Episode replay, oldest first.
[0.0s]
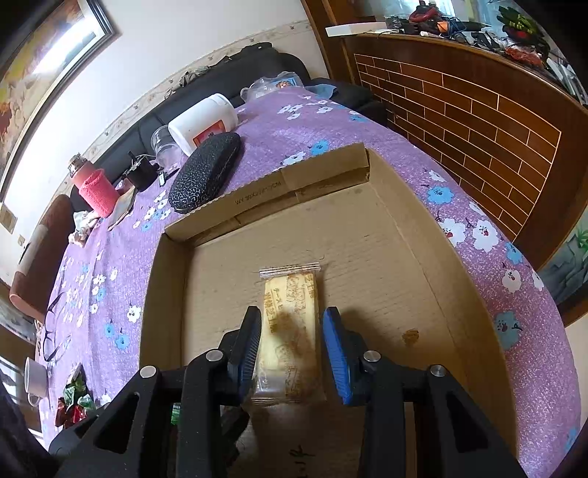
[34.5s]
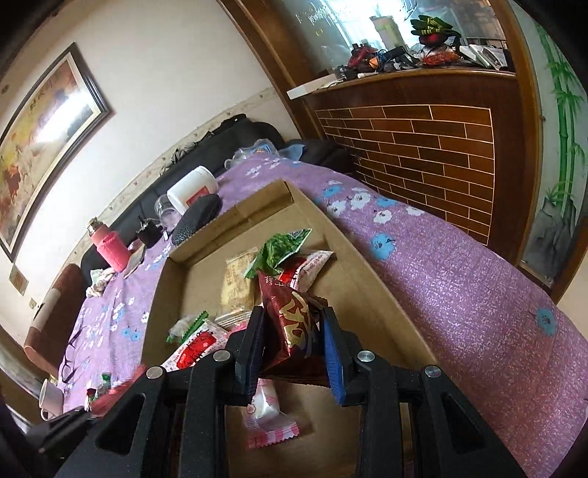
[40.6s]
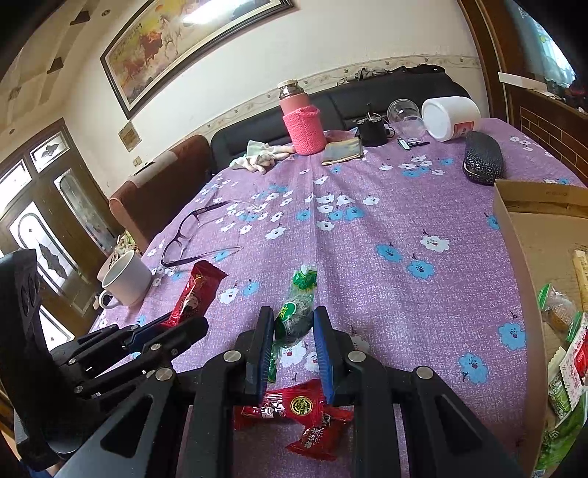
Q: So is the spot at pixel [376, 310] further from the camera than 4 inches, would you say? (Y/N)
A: Y
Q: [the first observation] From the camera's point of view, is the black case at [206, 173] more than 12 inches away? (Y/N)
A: N
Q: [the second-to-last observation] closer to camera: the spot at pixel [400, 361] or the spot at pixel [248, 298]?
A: the spot at pixel [400, 361]
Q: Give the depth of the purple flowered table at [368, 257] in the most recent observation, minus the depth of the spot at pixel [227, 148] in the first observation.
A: -2.9 inches
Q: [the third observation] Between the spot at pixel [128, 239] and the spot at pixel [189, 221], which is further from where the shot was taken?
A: the spot at pixel [128, 239]
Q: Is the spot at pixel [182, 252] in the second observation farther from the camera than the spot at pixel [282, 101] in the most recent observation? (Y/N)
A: N
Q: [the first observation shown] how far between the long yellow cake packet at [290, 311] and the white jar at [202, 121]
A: 13.4 inches
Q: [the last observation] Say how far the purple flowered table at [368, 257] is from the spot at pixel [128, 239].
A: 102.5 inches
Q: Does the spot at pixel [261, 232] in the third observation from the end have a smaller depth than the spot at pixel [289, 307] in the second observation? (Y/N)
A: N
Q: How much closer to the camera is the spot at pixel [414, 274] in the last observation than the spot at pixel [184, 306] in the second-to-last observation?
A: 3.5 inches
